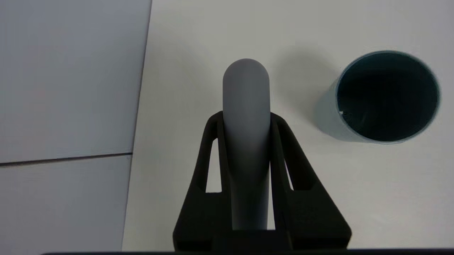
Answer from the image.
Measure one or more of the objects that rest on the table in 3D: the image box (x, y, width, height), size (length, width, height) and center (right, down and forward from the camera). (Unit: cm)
1. teal plastic cup: [314, 51, 127, 93]; [7.4, 6.9, 10.7]; [13.0, -2.0, 22.2] cm

